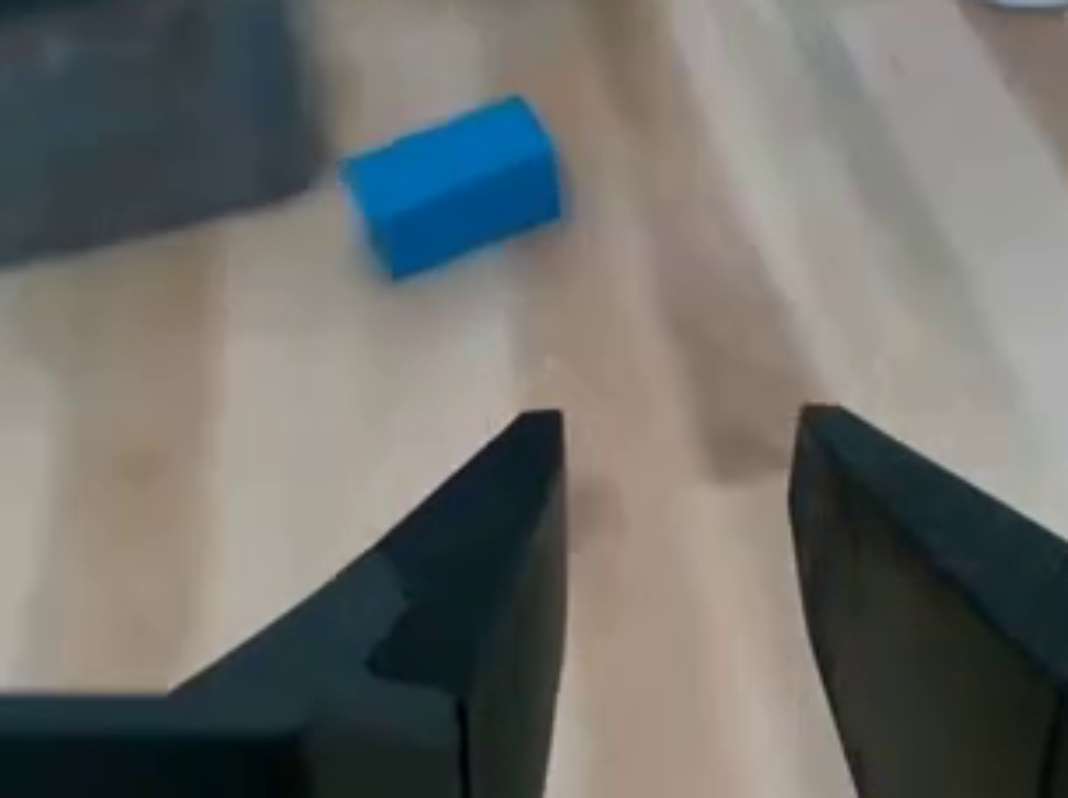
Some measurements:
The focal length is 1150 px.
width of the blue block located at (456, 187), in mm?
Just about 38 millimetres.
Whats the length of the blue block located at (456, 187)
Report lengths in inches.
2.3 inches end to end.
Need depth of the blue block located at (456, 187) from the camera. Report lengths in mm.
Its depth is about 337 millimetres.
